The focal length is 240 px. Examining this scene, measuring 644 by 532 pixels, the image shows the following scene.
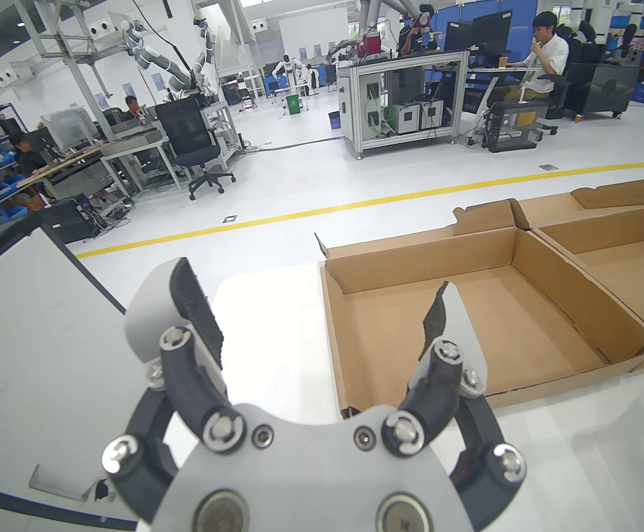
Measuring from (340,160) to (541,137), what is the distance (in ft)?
7.133

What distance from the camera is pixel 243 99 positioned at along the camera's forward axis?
224.87 inches

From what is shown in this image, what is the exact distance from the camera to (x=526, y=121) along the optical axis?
2330 millimetres

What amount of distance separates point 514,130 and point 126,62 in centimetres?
542.3

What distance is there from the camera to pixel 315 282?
0.454m

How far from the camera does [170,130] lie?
2645 mm

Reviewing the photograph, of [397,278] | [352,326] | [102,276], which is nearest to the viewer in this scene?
[352,326]

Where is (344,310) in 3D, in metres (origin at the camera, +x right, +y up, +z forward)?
(0.046, -0.061, 0.356)

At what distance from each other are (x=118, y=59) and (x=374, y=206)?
464.6 cm

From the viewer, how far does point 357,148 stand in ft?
9.155

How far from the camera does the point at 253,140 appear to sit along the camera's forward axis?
4.202 meters

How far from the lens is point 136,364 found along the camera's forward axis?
20.87 inches

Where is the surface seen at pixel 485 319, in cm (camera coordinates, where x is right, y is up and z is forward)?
(23.9, -6.9, 32.5)

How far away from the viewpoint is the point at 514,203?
380 millimetres

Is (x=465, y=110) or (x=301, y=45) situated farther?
(x=301, y=45)

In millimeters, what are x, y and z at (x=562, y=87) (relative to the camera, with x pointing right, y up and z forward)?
(2767, 2012, 2331)

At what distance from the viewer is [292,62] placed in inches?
202.60

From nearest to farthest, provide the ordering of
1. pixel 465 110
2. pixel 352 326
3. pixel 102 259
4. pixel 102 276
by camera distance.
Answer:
pixel 352 326 < pixel 102 276 < pixel 102 259 < pixel 465 110

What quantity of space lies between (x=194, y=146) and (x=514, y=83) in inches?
144.45

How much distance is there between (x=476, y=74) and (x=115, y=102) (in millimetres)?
4996

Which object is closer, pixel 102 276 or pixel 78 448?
pixel 78 448

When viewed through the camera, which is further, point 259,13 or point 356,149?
point 259,13

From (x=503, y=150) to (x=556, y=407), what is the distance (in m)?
3.135
